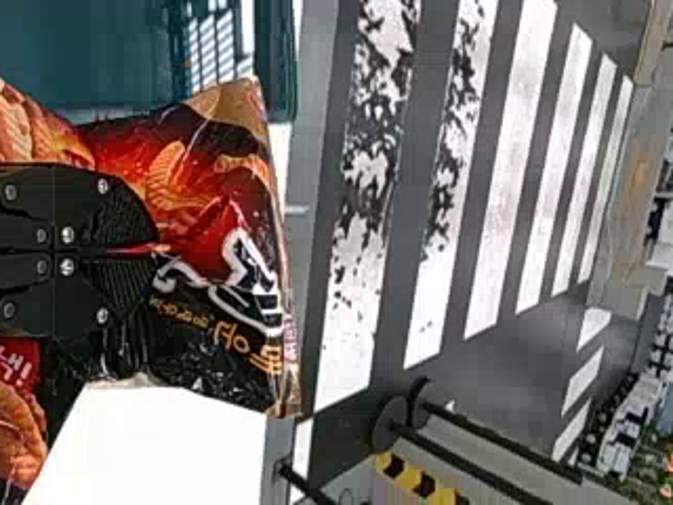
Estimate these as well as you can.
Which is at less depth: the surface at (409, 91) or the surface at (446, 297)? -> surface at (409, 91)
Which is the more faraway one, the surface at (306, 192) or the surface at (446, 81)? -> surface at (446, 81)
The surface at (446, 158) vs the surface at (276, 461), which is nearer the lens? -> surface at (276, 461)
Tell me how far into the scene the surface at (600, 89) sits, measured from the camera. Give it in meters. Number only. -> 4.29
